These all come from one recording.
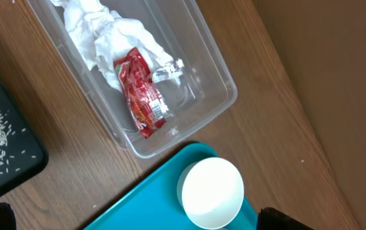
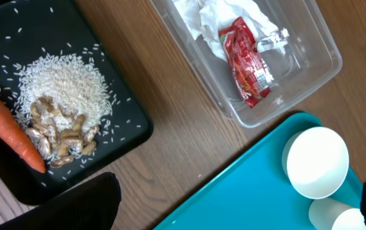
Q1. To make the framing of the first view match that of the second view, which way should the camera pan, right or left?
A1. left

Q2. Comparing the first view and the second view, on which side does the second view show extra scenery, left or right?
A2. left

